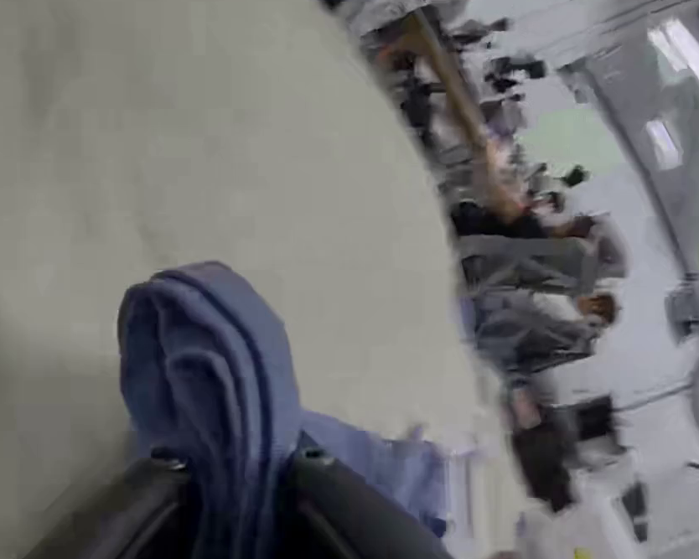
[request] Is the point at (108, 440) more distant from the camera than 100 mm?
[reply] yes
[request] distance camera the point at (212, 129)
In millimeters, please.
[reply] roughly 391 mm
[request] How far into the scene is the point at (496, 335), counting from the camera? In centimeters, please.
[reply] roughly 255.1 cm
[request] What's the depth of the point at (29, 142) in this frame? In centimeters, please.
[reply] roughly 20.8 cm
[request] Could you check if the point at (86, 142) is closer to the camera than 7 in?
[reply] no
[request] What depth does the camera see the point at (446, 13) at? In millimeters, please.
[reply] roughly 2161 mm
